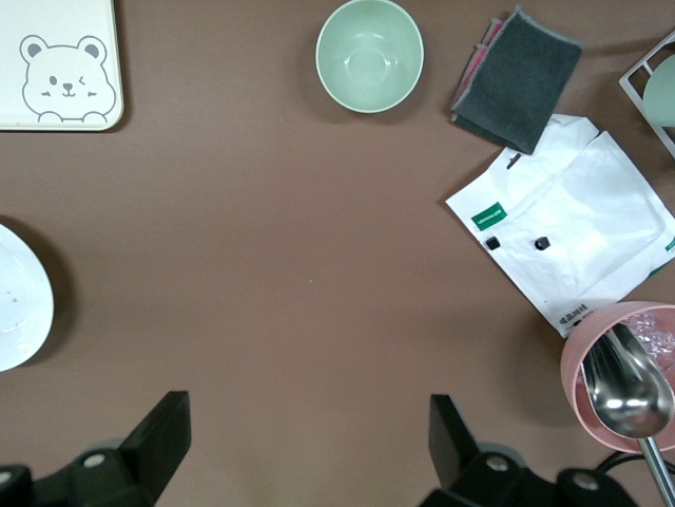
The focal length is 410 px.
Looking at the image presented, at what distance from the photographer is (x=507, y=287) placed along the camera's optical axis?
559 millimetres

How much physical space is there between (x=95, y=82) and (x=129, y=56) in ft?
0.176

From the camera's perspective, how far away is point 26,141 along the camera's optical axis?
0.521 meters

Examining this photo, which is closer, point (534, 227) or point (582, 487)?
point (582, 487)

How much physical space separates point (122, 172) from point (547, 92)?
54.4cm

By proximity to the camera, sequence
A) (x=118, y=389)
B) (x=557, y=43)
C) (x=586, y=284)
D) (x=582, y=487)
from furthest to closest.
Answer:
(x=118, y=389) → (x=586, y=284) → (x=557, y=43) → (x=582, y=487)

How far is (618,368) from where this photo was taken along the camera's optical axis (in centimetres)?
52.1

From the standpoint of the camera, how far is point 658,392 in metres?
0.504

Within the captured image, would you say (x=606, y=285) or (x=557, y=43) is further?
(x=606, y=285)

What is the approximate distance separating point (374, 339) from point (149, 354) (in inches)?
12.75

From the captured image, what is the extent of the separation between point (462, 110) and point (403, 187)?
116 millimetres

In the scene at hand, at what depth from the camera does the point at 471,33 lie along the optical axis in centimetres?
49.2

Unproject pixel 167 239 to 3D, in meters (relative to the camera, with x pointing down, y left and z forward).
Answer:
(-0.022, 0.233, 0.547)

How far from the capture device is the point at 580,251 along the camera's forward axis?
54.0cm

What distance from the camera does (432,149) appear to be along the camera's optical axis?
0.521 m

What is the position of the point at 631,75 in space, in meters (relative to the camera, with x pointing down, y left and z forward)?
(-0.222, -0.360, 0.500)

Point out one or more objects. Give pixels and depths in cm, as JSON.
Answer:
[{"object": "pink cup", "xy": [573, 369], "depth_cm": 51.3}]

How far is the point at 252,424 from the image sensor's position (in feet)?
1.987
